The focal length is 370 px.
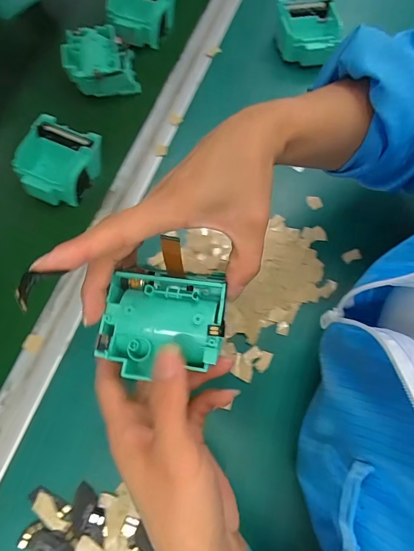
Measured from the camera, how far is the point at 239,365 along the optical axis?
351mm

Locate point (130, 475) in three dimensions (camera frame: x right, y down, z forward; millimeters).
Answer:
(-41, 109, 200)

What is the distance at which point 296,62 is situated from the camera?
47.9 centimetres

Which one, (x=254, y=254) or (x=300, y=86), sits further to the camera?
(x=300, y=86)

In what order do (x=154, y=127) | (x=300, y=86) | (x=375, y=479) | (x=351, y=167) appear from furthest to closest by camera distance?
(x=300, y=86) → (x=154, y=127) → (x=351, y=167) → (x=375, y=479)

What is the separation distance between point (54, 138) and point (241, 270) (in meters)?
0.30

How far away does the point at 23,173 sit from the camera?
1.276ft

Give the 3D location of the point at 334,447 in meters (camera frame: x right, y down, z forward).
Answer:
(0.083, 0.113, 0.241)

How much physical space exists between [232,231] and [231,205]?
0.02 meters

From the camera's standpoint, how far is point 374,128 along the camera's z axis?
26.1cm

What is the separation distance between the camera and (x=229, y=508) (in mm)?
221

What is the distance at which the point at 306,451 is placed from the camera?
0.889 ft

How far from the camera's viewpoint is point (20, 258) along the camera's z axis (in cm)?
48.8

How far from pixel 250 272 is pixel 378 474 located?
0.13 metres

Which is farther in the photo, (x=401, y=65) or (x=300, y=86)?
(x=300, y=86)

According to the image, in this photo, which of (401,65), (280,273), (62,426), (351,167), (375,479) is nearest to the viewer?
(375,479)

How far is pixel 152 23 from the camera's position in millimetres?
463

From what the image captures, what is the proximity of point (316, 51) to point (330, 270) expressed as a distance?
0.29 metres

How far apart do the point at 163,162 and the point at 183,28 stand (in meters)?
0.23

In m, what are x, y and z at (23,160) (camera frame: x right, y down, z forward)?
(-0.195, -0.122, 0.392)

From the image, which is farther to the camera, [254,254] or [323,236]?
[323,236]

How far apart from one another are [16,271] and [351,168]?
41.4cm

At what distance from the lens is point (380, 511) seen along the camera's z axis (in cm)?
19.2
